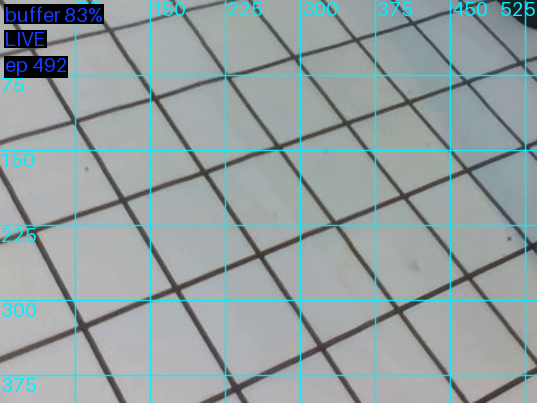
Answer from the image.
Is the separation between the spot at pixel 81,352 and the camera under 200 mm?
No
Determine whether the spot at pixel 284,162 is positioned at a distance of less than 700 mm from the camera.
Yes
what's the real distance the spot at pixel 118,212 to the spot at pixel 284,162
81 mm
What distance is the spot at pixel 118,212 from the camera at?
379 mm
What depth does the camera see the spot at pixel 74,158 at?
391 mm
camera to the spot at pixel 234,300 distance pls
366 mm
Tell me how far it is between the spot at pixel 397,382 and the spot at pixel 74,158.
164 mm
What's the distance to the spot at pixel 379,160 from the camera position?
427 mm
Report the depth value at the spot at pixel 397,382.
360 mm
